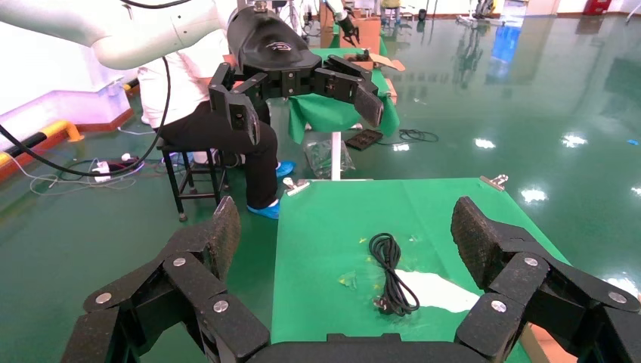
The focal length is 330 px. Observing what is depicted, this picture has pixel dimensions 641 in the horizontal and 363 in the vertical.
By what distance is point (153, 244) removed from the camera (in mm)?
1425

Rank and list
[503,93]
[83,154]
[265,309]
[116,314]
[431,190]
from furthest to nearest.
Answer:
[503,93] → [83,154] → [265,309] → [431,190] → [116,314]

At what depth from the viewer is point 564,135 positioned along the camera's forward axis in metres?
2.047

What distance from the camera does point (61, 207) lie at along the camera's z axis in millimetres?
1627

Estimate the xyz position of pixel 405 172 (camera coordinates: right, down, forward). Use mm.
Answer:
(435, -69, 1731)

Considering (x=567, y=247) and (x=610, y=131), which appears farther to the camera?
(x=610, y=131)

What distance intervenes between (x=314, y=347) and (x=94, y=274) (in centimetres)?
154.6

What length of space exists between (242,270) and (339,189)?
60.3 centimetres

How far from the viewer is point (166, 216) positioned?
1.569 metres

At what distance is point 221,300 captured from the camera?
0.267 feet

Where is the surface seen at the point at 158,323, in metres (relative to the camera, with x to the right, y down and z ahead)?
(-0.047, 0.039, 0.094)

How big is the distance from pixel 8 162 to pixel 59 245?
87.1cm

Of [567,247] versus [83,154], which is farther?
[83,154]

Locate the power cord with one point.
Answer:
(391, 274)

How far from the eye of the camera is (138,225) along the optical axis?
4.980 feet

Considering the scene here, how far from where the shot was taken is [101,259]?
1354 mm

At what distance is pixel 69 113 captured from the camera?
2164mm

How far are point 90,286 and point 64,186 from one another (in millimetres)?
828
